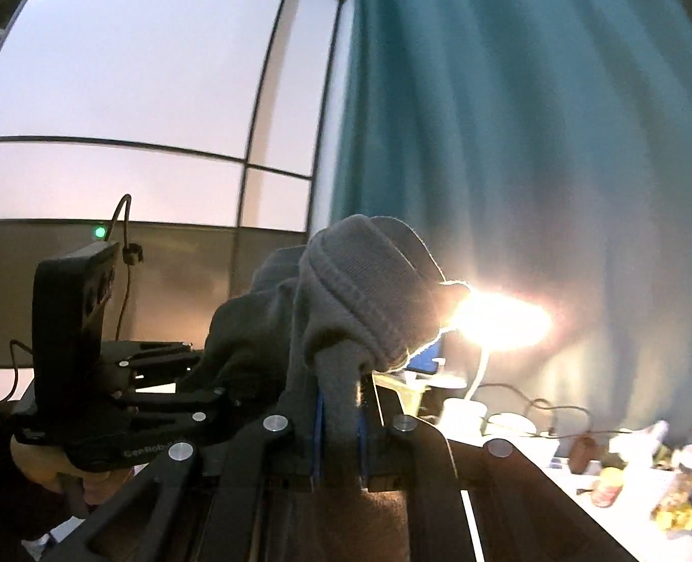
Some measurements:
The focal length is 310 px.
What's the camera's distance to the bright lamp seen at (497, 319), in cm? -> 44.3
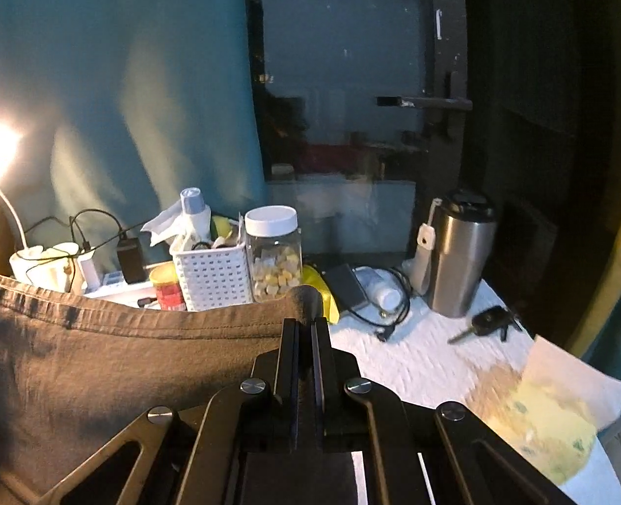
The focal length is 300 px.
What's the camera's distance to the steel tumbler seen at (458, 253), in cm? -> 34.7
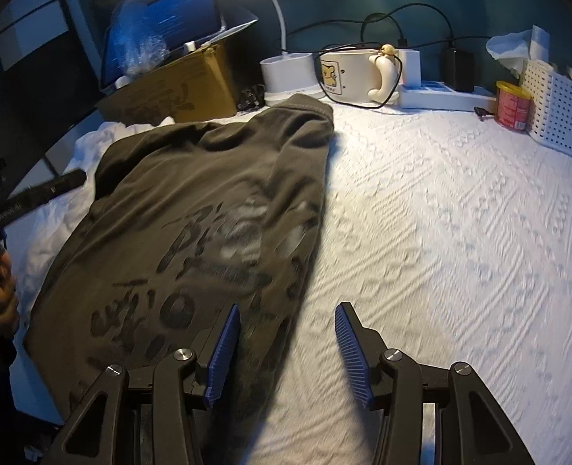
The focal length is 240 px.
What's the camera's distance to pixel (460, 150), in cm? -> 19.4
